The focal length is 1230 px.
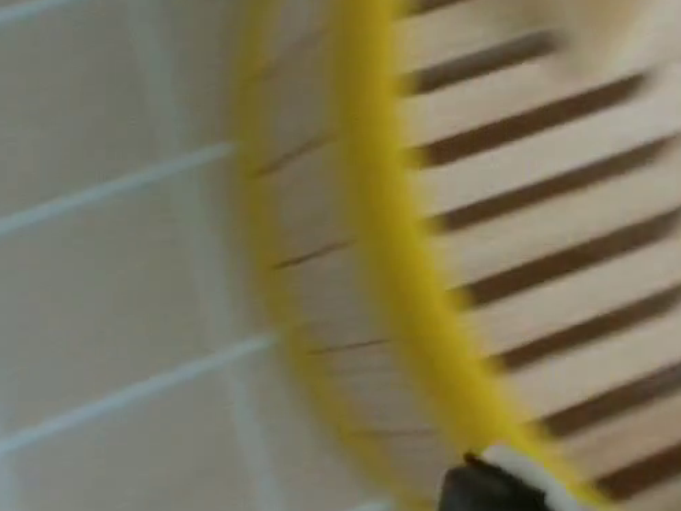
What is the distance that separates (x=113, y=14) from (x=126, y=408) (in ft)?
0.26

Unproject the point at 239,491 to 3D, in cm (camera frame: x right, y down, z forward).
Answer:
(-2.0, 4.7, 24.6)

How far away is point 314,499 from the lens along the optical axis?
252 mm

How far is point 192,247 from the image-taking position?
0.812ft

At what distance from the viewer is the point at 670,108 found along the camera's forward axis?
0.838 ft

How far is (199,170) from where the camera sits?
24.9cm

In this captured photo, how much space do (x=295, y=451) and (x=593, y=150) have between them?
0.08 meters

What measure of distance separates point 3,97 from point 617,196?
12.0 cm

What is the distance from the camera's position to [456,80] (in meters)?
0.24

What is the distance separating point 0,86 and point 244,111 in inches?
1.97

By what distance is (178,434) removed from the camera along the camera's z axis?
24.3 centimetres

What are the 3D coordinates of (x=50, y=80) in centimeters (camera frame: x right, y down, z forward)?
(-5.7, -3.5, 24.0)

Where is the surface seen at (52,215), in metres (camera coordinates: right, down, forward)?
(-0.056, -0.008, 0.238)

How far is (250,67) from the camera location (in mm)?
255

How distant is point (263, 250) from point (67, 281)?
0.134 feet

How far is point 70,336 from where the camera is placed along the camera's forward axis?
237 millimetres

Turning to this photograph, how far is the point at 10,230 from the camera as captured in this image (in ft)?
0.77
